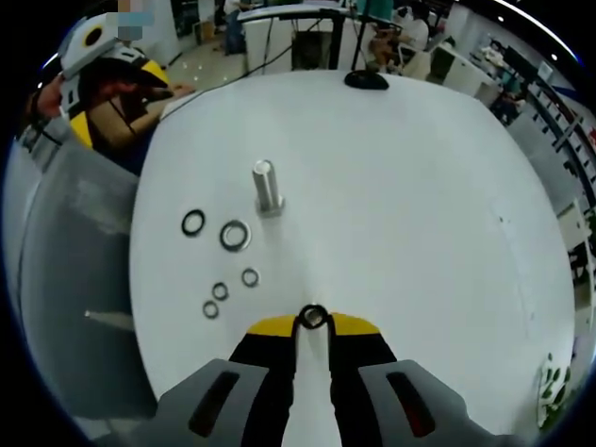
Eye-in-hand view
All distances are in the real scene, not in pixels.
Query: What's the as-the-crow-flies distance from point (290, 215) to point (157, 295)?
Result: approximately 182 mm
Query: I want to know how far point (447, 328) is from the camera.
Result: approximately 157 mm
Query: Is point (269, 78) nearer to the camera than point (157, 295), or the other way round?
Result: point (157, 295)
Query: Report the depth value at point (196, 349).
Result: approximately 155 mm
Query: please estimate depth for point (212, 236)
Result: approximately 208 mm
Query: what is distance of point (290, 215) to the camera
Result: approximately 217 mm
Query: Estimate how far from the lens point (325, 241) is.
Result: approximately 204 mm
